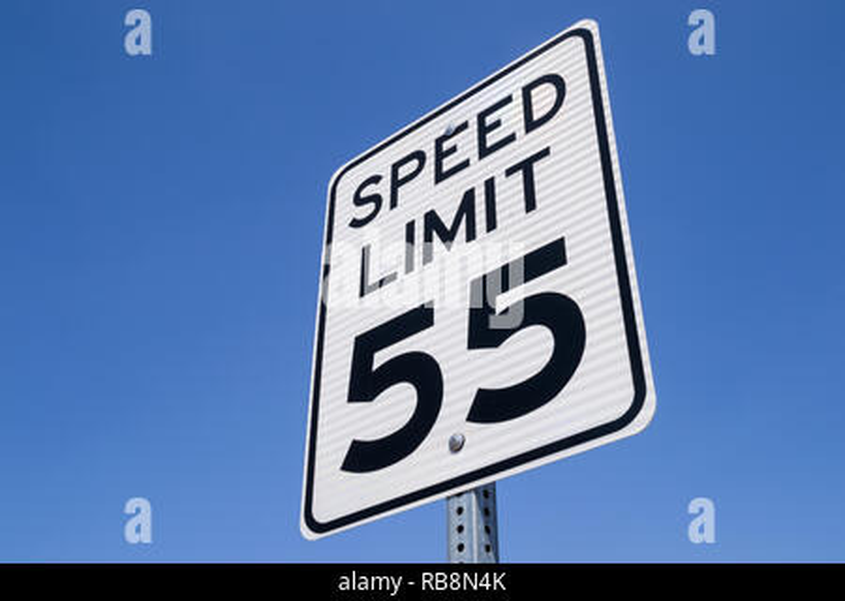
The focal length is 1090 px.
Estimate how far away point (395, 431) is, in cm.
227.6
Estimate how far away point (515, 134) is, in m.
2.493
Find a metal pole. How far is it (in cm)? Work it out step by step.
Location: (474, 526)
Edge pixels: (472, 562), (474, 489)
Size in pixels = √((474 - 472)² + (562 - 489)²) = 73 px
Physical size ≈ 14.0 cm
Depth = focal length × physical size / size in pixels = 1090 × 14.0 / 73 = 209.0 cm
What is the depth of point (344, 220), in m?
2.791
